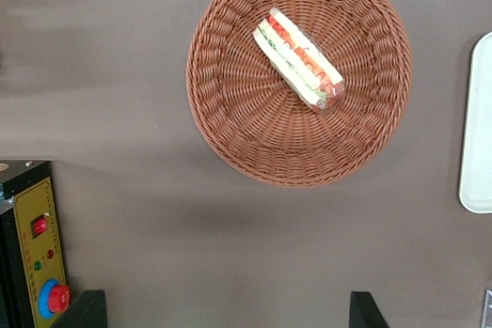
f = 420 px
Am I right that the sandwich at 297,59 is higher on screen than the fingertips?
Yes.

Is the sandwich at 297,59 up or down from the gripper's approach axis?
The gripper should go up.

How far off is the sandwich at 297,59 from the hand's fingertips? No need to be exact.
Distance is 38 cm.

